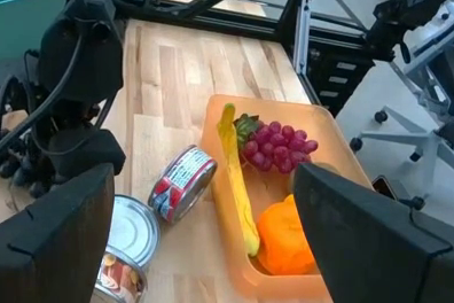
Which side of the gripper, left or right, faces away from the yellow banana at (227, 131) in the camera image?
a) right b) left
b

From the wrist camera's view, if the gripper slides left, is it moving toward or away from the yellow banana?
a) toward b) away from
b

